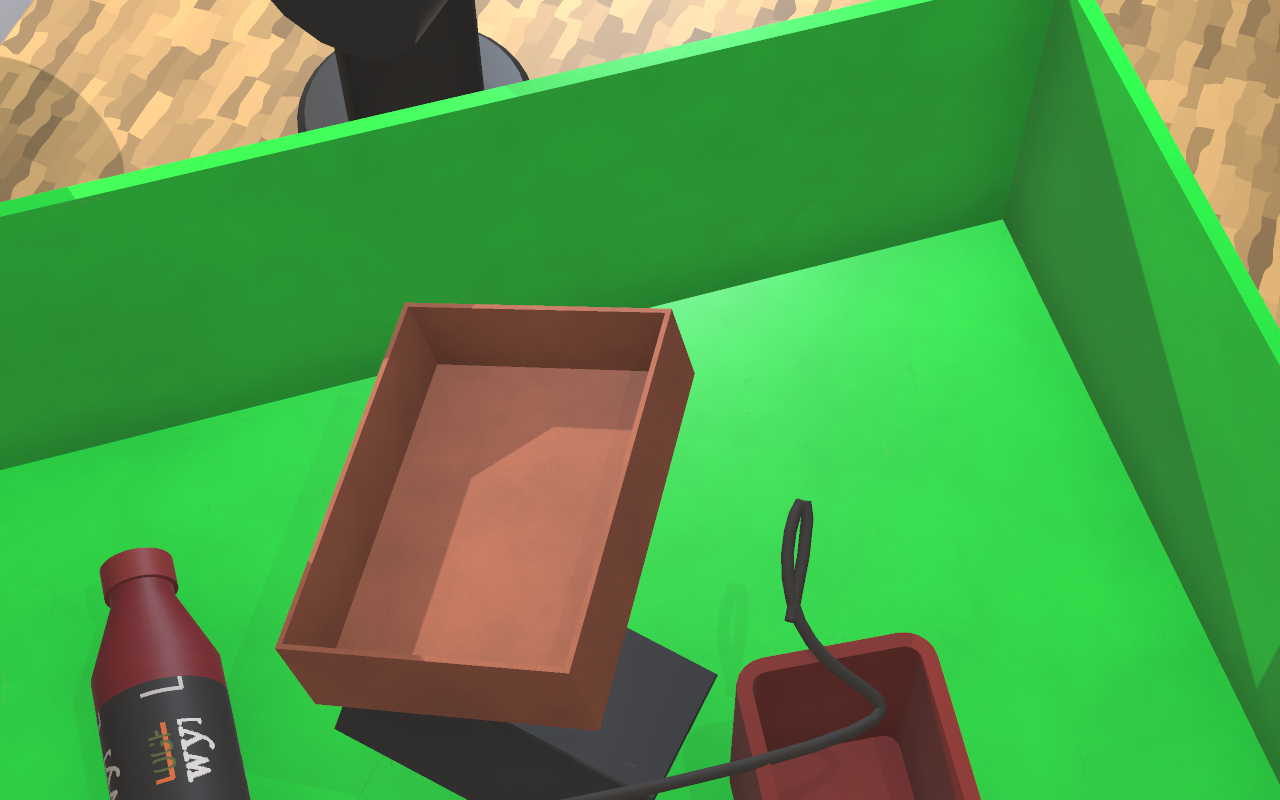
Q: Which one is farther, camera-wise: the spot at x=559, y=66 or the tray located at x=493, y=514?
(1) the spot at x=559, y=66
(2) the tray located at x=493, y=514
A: (1)
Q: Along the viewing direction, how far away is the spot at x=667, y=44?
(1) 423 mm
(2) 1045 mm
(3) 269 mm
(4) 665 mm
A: (2)
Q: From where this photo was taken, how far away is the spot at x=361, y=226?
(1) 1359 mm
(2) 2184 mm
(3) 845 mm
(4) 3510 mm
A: (3)
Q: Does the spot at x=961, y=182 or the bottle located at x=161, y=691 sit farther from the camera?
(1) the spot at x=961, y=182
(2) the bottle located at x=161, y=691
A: (1)
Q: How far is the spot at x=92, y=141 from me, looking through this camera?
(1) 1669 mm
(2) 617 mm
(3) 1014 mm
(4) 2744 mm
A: (3)
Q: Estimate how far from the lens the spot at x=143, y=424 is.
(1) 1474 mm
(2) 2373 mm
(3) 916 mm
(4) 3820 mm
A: (3)
